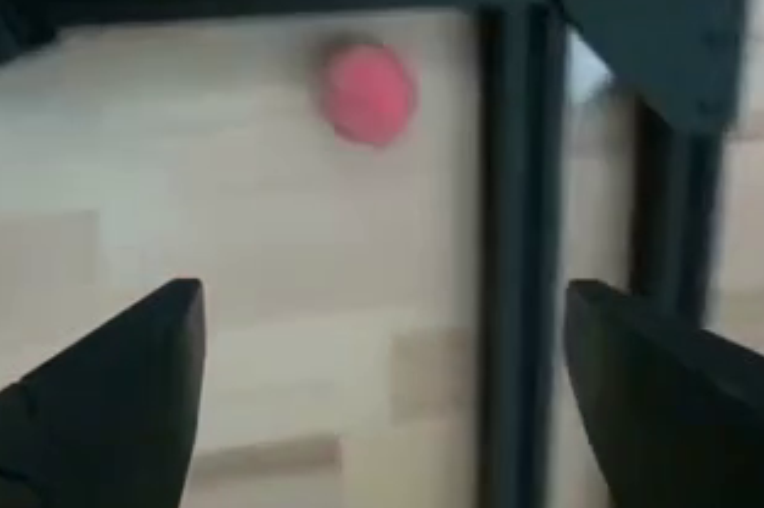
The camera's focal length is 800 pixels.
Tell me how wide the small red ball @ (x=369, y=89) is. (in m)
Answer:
Around 0.028 m
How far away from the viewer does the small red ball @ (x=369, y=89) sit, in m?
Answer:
Around 0.219 m
